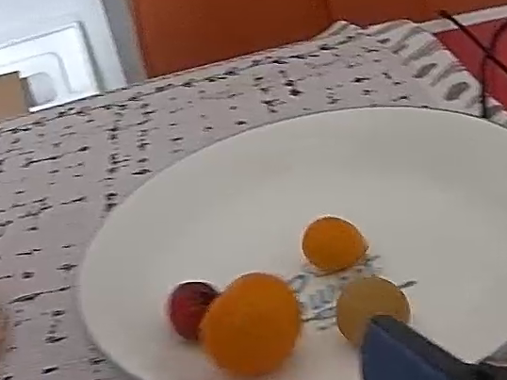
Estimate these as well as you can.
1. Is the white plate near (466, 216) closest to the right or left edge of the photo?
Right
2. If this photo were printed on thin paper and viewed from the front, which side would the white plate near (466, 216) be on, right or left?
Right
